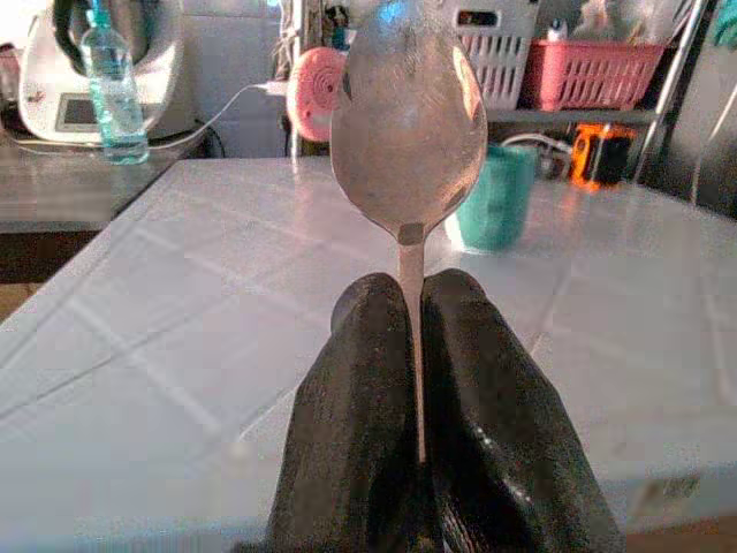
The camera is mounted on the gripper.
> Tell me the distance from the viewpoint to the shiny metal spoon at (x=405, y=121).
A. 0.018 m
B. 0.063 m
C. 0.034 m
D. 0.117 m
D
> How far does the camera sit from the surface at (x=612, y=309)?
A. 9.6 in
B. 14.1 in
B
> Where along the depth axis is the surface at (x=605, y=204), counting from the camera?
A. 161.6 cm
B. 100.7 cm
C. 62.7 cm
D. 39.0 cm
C
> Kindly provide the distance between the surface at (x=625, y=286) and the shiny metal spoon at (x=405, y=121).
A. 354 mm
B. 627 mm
A
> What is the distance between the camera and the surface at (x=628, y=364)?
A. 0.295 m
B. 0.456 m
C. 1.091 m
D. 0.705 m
A
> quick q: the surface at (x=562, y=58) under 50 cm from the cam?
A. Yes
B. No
B
